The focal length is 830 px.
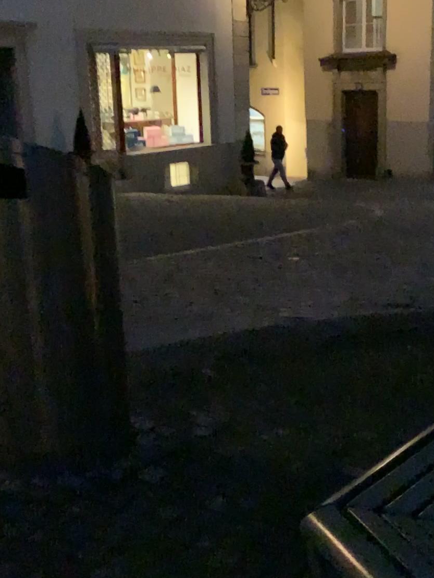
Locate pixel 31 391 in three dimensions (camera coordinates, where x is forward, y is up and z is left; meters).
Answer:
(2.92, -0.35, 0.64)

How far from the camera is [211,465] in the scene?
302 cm

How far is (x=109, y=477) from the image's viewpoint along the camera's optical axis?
291 cm

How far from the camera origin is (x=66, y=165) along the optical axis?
2694mm

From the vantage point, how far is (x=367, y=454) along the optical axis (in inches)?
120

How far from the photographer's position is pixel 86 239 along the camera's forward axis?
9.10 ft

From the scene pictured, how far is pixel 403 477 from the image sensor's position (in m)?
1.97

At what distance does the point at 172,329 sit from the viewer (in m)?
4.72

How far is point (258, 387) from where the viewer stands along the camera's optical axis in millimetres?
3819

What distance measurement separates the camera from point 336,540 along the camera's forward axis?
5.62ft
